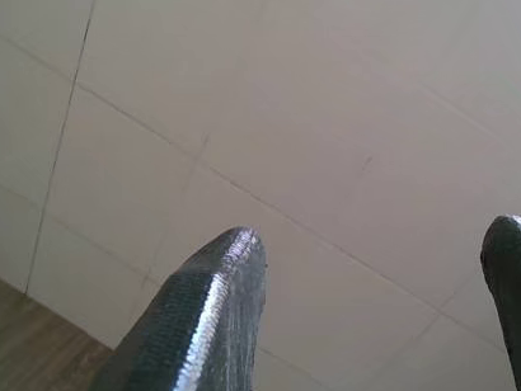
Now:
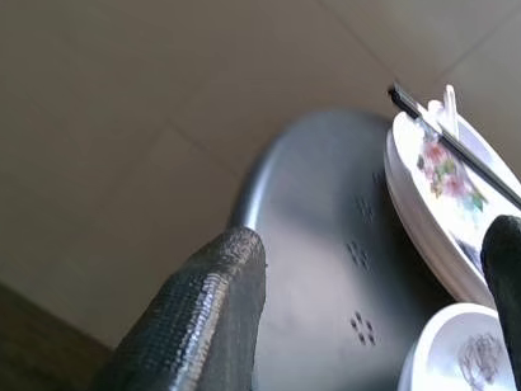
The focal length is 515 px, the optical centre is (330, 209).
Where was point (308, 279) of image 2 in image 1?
out of view
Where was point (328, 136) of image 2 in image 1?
out of view
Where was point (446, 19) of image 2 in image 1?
out of view
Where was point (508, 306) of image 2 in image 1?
on the gripper
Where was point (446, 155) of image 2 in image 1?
out of view
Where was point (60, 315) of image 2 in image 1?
out of view
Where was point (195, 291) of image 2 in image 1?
on the gripper
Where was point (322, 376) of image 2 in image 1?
out of view
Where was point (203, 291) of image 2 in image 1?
on the gripper
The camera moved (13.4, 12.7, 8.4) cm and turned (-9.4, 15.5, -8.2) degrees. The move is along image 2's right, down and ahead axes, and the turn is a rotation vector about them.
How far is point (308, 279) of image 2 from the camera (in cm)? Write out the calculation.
Match in image 1: out of view, so can't triangulate
Depth by eye ≈ 24.1 cm
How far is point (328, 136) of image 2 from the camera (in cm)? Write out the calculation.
Match in image 1: out of view, so can't triangulate
Depth by eye ≈ 36.4 cm
